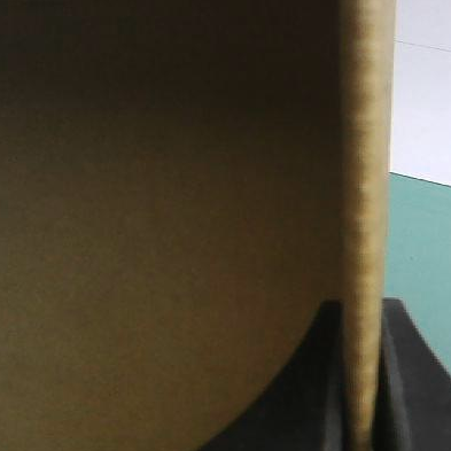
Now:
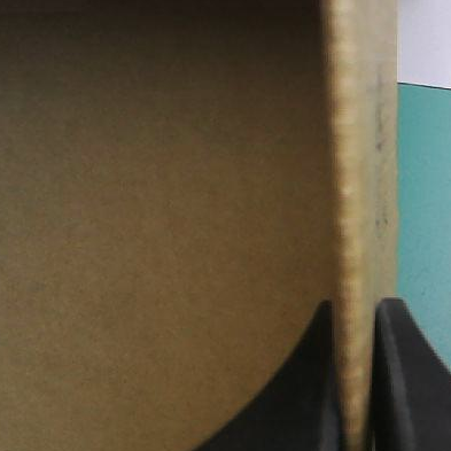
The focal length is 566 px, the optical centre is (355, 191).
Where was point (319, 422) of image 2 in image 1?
on the gripper
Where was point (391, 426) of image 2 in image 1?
on the gripper
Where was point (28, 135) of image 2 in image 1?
out of view
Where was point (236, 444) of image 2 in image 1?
on the gripper
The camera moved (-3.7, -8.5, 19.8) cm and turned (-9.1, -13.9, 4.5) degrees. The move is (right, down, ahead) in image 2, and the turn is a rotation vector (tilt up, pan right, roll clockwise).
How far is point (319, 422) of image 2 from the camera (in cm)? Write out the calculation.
Same point in image 1: it moves with the camera, so can't triangulate
Depth by eye ~ 7.5 cm
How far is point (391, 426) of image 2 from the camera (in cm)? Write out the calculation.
Same point in image 1: it moves with the camera, so can't triangulate
Depth by eye ~ 8.0 cm
